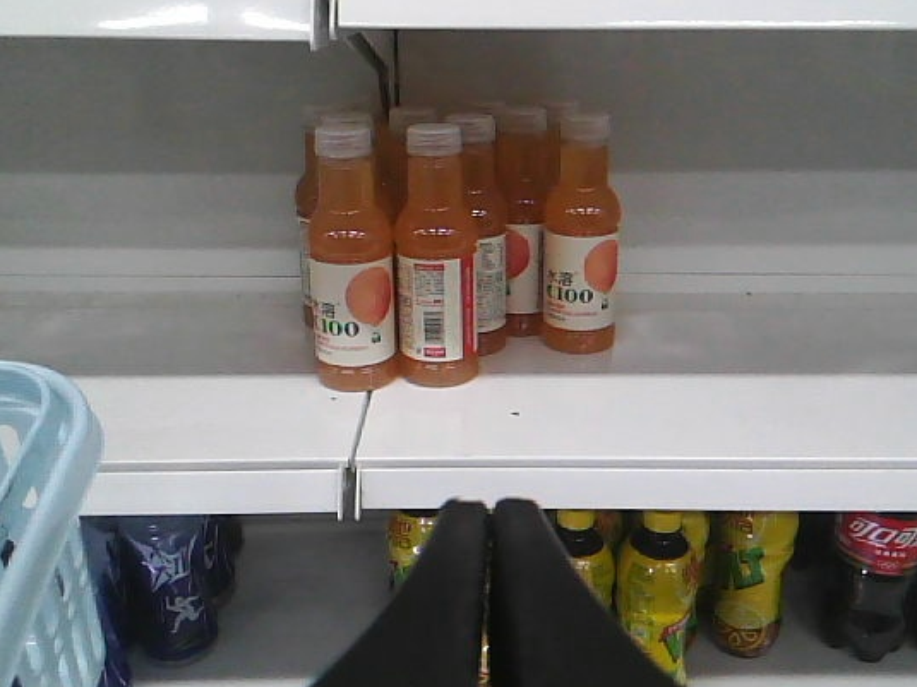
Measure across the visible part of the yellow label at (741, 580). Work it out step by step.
True size ≈ 6.0 cm
Endpoints: (714, 578), (781, 585)
Size in pixels = √((781 - 714)² + (585 - 578)²) = 67 px
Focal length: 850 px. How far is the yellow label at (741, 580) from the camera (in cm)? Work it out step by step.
Depth = focal length · true size / size in pixels = 850 · 6.0 / 67 = 76.1 cm
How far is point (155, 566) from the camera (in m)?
0.762
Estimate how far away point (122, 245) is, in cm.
86.5
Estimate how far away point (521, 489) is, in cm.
57.6
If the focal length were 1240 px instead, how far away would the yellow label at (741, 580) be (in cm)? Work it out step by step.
Depth = focal length · true size / size in pixels = 1240 · 6.0 / 67 = 111.0 cm
